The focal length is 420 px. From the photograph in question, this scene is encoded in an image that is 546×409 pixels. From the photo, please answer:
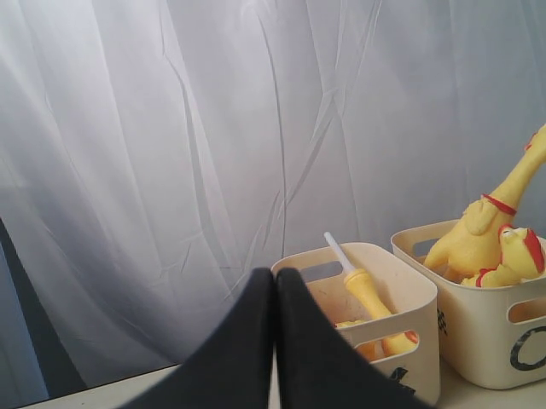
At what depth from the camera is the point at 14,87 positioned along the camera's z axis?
0.74 meters

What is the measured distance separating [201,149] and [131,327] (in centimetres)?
45.7

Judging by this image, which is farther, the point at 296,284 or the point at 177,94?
the point at 177,94

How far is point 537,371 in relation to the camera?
21.01 inches

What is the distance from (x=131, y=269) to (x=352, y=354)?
856mm

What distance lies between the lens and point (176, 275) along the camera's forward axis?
86.9cm

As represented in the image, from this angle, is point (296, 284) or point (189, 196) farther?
point (189, 196)

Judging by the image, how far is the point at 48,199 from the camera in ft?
2.70

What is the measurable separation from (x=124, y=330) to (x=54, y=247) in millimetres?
250

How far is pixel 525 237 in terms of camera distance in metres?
0.47

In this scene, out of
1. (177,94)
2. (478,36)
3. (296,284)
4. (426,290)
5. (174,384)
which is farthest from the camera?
(478,36)

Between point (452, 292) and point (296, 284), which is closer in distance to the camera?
point (296, 284)

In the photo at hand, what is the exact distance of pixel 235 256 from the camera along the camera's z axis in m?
0.87

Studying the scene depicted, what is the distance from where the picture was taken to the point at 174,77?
2.558 ft

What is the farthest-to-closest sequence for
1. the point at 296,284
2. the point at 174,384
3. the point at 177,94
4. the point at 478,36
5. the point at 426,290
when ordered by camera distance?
the point at 478,36, the point at 177,94, the point at 426,290, the point at 296,284, the point at 174,384

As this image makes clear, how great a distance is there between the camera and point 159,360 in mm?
1001

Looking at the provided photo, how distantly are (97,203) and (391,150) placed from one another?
1.950 feet

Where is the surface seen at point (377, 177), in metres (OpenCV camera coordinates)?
(0.219, -0.016, 0.875)

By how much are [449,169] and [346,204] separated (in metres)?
0.23

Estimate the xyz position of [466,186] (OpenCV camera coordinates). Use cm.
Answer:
(41.5, 0.2, 90.5)

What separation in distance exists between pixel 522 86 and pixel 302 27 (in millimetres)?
475

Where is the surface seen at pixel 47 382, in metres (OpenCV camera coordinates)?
(-0.546, 0.478, 1.030)

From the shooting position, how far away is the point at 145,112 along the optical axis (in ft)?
2.57
